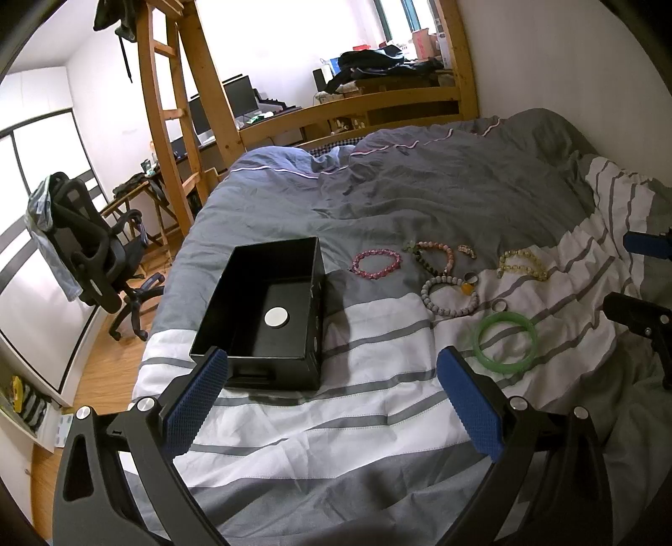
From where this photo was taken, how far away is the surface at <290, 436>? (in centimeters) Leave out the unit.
19.6
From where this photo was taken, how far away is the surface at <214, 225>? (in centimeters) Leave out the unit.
45.7
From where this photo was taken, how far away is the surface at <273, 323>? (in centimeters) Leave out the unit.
30.7
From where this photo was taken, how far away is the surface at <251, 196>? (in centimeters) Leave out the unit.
52.2
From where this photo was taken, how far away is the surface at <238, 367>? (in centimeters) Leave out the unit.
21.7
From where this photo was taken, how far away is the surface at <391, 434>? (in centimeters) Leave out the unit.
18.0
